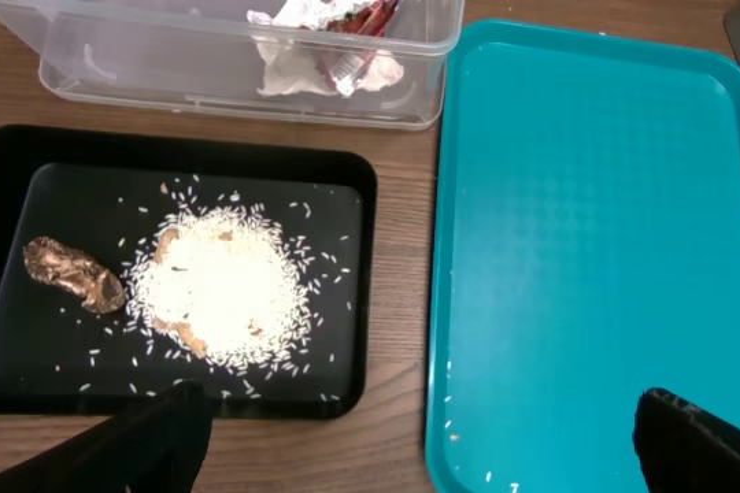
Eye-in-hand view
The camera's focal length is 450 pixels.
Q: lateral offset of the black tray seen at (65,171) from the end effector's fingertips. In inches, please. 10.7 inches left
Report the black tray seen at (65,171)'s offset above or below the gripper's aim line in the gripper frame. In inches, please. 0.9 inches down
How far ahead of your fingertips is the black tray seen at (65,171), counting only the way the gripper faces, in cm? 25.1 centimetres
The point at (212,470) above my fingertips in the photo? no
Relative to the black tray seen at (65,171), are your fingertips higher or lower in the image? lower
